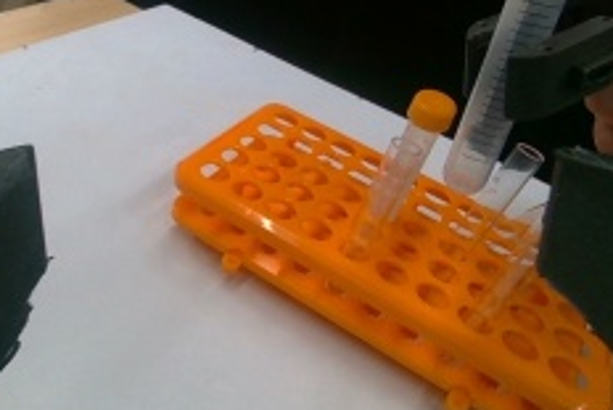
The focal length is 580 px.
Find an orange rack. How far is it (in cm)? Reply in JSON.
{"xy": [273, 183], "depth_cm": 33.7}
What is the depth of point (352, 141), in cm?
39.2
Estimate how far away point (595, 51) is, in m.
0.177
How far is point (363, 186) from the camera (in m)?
0.355
